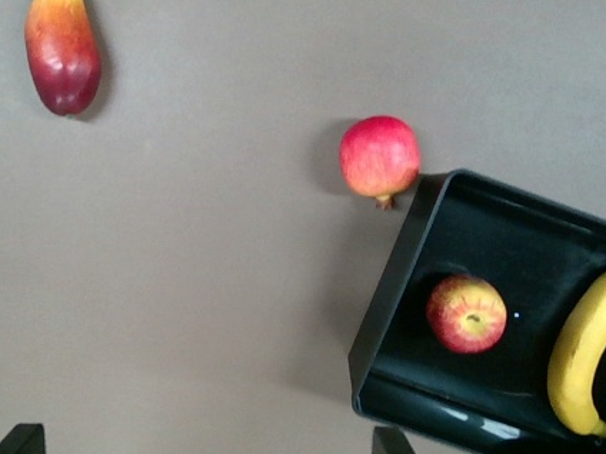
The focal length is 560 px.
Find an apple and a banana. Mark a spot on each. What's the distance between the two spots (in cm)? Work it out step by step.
Apple: at (466, 314), depth ~ 52.7 cm
Banana: at (586, 351), depth ~ 55.1 cm
Difference across the image ~ 13.8 cm
Depth difference = 55.1 - 52.7 = 2.4 cm
Distance = sqrt(difference across the image**2 + depth difference**2) = sqrt(13.8**2 + 2.4**2) = 14.0 cm
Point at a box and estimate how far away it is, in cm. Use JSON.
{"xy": [390, 311], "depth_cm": 49.8}
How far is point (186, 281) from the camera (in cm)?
60.3
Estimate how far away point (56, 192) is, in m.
0.591
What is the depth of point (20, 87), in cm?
57.2
